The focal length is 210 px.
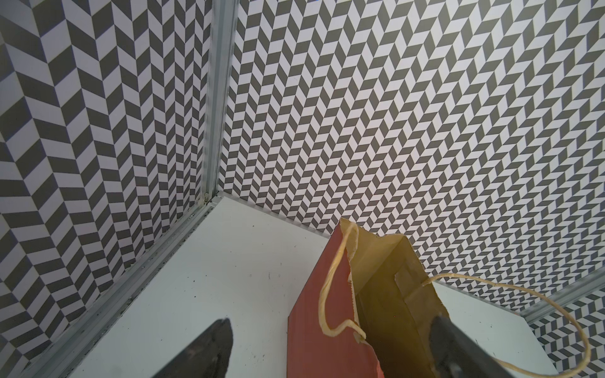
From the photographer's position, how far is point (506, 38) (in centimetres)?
36.4

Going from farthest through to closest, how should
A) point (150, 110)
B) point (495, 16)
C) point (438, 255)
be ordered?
point (438, 255) → point (495, 16) → point (150, 110)

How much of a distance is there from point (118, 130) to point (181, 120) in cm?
12.7

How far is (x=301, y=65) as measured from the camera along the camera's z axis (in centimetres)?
40.8

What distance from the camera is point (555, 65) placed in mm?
378

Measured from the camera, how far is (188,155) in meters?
0.452

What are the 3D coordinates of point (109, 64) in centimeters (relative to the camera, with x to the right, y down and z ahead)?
(-22.6, -13.8, 23.4)

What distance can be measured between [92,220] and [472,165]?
27.76 inches

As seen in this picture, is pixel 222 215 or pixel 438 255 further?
pixel 438 255

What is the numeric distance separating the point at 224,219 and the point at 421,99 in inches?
19.93

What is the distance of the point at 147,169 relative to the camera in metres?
0.350

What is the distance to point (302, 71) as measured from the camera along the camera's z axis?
0.412m

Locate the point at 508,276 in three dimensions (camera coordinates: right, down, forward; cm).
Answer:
(61.9, 23.5, 66.4)

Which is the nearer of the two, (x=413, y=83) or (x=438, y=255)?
(x=413, y=83)

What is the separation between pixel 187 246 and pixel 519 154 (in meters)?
0.742

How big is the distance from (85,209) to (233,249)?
25.3 cm

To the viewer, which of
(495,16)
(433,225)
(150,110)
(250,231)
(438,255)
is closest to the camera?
(150,110)

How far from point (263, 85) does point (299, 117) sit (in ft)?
0.307

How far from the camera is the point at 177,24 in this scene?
30.3 centimetres

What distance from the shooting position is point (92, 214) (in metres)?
0.281

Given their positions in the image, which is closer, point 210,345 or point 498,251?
point 210,345

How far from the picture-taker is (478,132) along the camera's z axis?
1.472ft

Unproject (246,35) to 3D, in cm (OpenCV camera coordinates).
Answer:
(-12.2, -27.9, 38.9)
